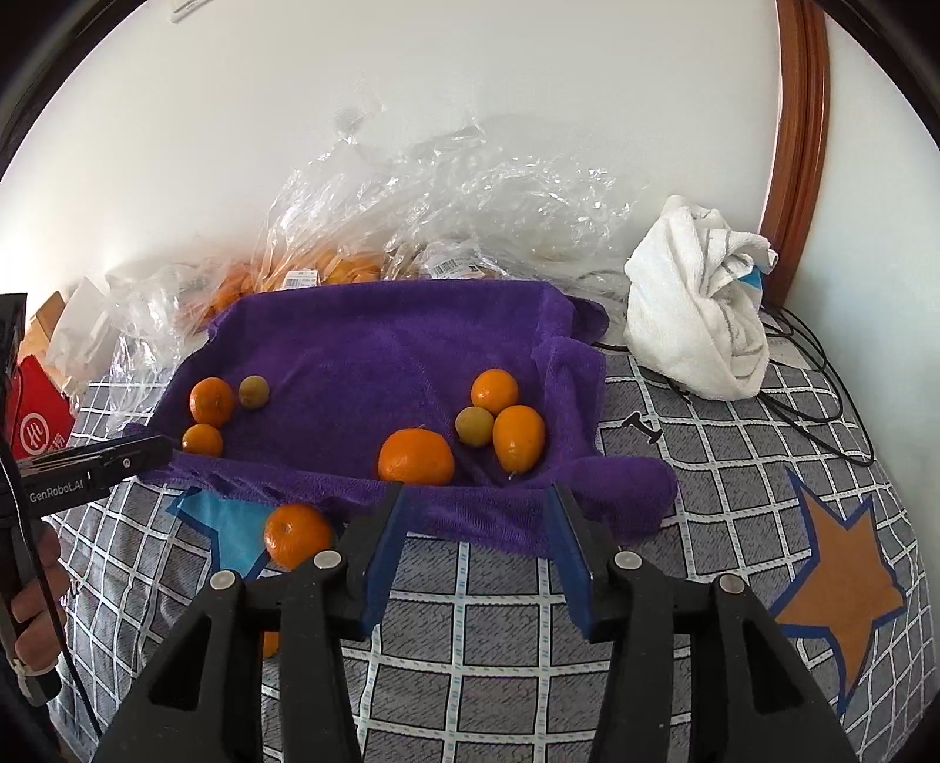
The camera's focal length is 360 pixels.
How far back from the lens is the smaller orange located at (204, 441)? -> That's 205 millimeters.
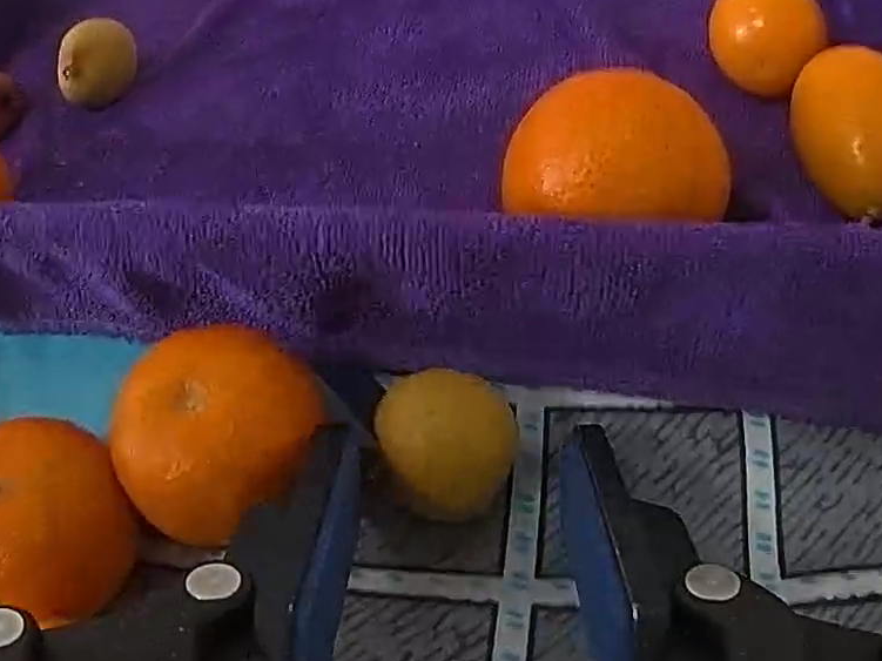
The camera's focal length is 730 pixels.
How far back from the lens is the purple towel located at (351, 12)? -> That's 215 millimeters.
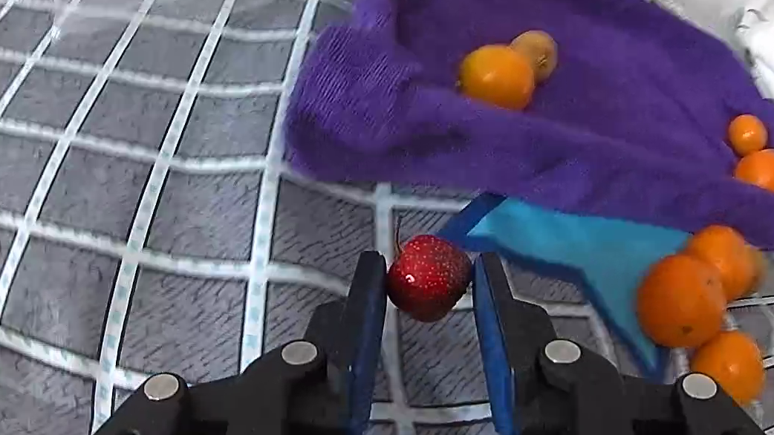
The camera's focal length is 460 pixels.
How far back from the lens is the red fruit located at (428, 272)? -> That's 111 millimeters.
